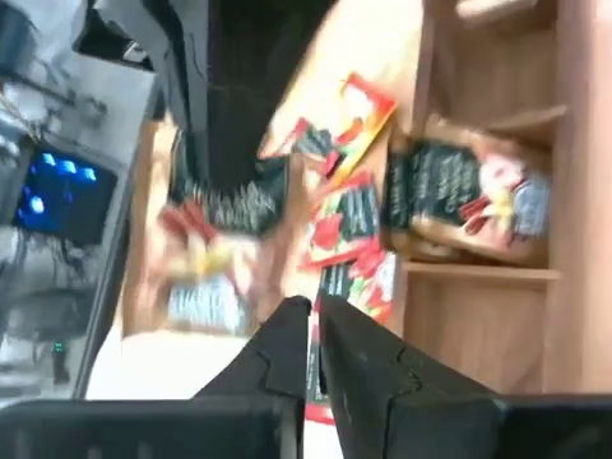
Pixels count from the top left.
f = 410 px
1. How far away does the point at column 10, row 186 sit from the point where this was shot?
2053 mm
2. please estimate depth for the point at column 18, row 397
2248 mm
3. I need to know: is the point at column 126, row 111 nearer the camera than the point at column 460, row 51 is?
no
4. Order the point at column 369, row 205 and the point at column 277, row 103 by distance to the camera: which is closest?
the point at column 277, row 103
